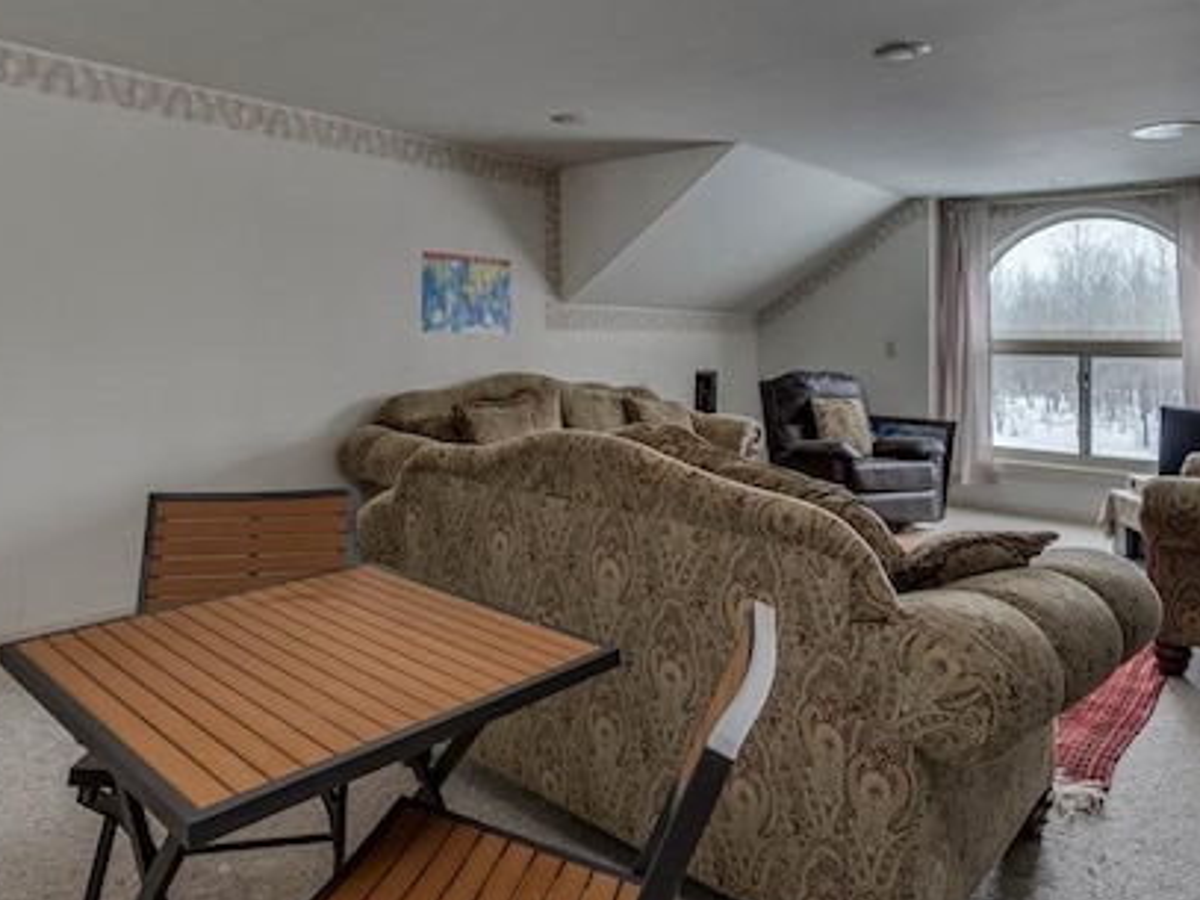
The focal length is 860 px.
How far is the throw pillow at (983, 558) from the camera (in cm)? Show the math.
Edge pixels: (894, 568), (1054, 543)
Physical size ≈ 34.2 cm
Size in pixels = √((1054 − 894)² + (568 − 543)²) = 162 px
Depth = focal length × physical size / size in pixels = 860 × 34.2 / 162 = 181.6 cm
